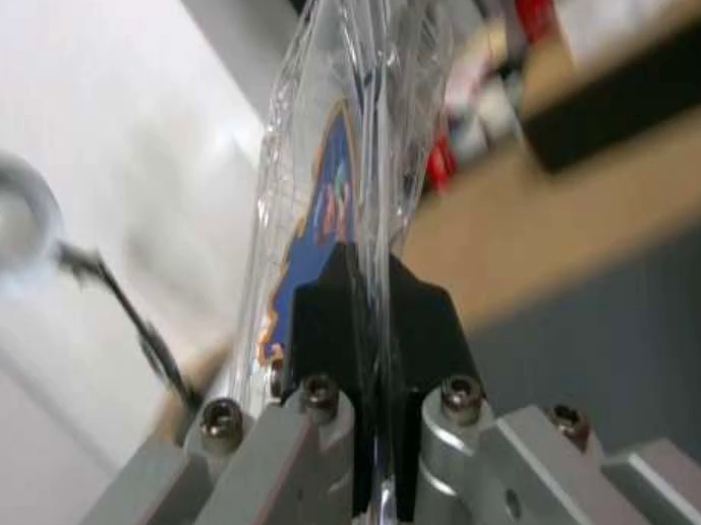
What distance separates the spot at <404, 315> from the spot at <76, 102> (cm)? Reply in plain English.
Measured in 3D, the distance from the spot at <404, 315> to the spot at <76, 102> is 76.8 cm.
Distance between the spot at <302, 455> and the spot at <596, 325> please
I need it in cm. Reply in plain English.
The distance from the spot at <302, 455> to the spot at <596, 325> is 35.2 cm.
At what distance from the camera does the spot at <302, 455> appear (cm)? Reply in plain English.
The distance from the camera to the spot at <302, 455> is 7.6 cm.
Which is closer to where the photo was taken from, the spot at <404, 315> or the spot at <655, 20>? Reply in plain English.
Depth-wise, of the spot at <404, 315> and the spot at <655, 20>, the nearer is the spot at <404, 315>.
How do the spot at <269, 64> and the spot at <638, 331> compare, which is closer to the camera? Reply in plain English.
Of the spot at <269, 64> and the spot at <638, 331>, nearest the camera position is the spot at <638, 331>.
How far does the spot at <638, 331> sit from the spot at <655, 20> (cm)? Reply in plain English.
From the spot at <655, 20> to the spot at <638, 331> it is 19.9 cm.
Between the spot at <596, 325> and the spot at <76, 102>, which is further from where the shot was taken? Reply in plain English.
Of the spot at <76, 102> and the spot at <596, 325>, the more remote from the camera is the spot at <76, 102>.
